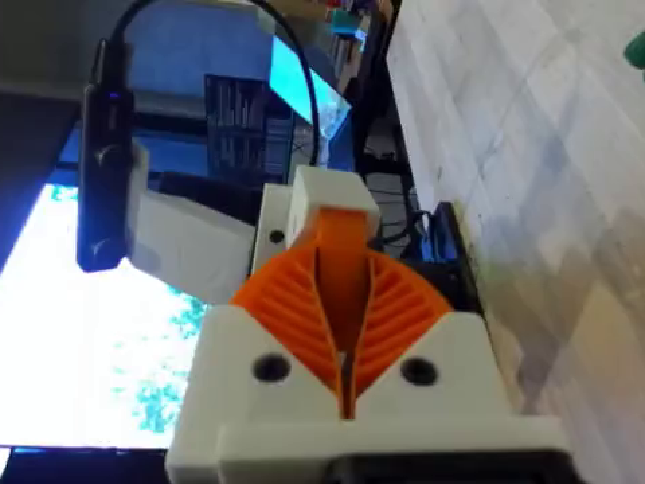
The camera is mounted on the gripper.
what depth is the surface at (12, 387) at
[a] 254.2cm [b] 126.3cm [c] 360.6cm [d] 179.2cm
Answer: a
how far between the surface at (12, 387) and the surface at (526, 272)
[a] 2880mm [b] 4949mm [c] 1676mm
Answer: a
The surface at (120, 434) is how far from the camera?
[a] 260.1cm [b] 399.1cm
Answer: a
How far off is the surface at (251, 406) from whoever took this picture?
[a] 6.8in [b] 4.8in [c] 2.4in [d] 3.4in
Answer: b
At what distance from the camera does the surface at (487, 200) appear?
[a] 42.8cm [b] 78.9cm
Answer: a
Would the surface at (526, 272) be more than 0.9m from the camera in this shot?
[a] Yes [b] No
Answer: b
